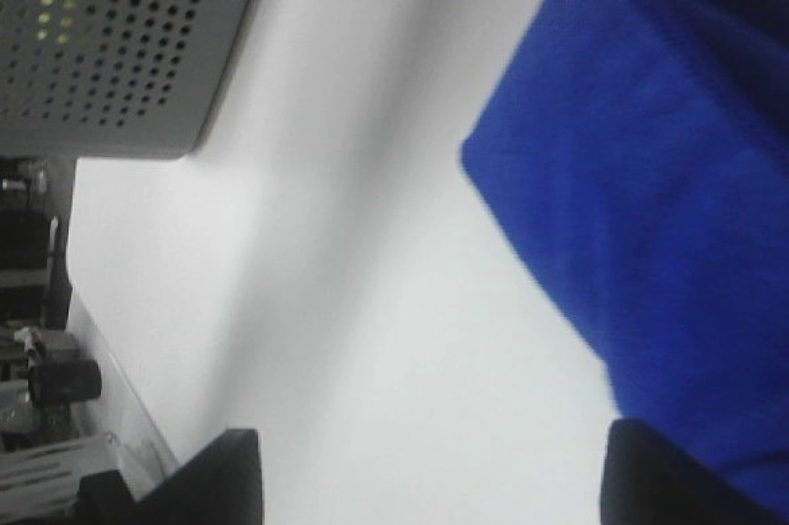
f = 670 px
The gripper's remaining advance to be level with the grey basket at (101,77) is three hundred sixteen millimetres.
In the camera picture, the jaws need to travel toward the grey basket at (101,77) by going up.
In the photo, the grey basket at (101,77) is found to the left of the gripper.
